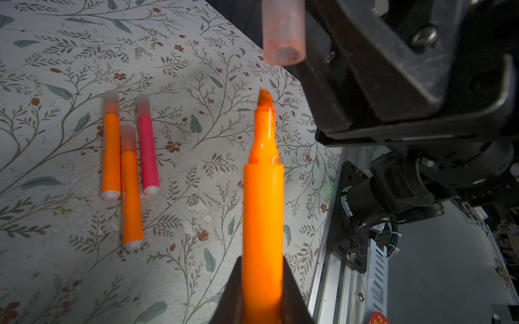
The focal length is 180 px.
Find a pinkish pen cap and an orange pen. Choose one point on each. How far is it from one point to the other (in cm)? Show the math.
Pinkish pen cap: at (143, 101), depth ≈ 24.3 cm
Orange pen: at (263, 185), depth ≈ 6.5 cm
Offset in the image plane ≈ 17.7 cm
Depth offset = 24.3 - 6.5 = 17.8 cm
Total distance = sqrt(offset in the image plane^2 + depth offset^2) = sqrt(17.7^2 + 17.8^2) = 25.1 cm
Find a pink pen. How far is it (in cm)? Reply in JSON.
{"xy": [148, 159], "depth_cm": 21.1}
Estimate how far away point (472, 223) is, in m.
0.545
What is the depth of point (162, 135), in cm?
24.6
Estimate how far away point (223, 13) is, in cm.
53.6
